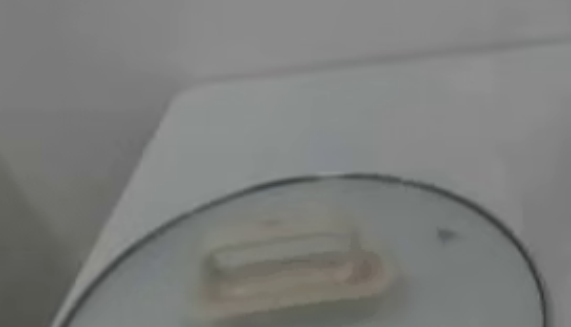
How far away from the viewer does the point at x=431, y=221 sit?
approx. 44.2 centimeters
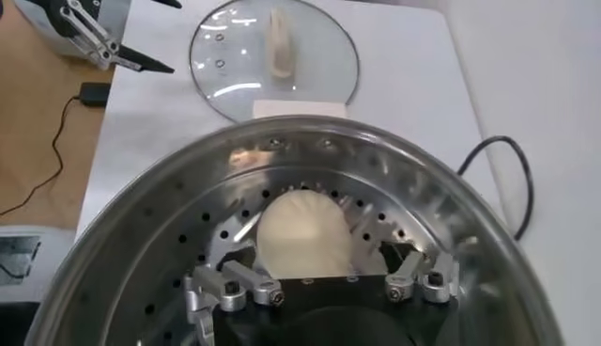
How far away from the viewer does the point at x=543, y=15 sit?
approx. 41.5 centimeters
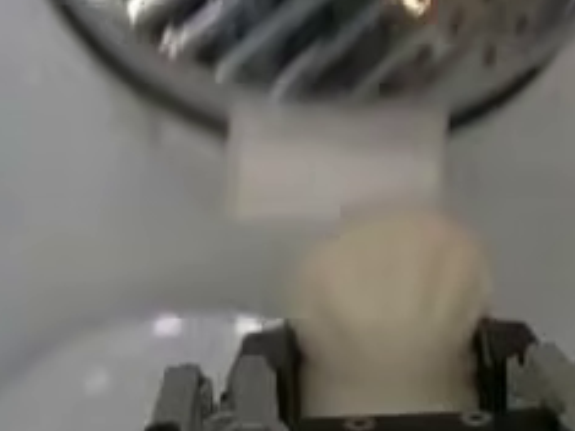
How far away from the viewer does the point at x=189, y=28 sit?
approx. 37.0 centimeters
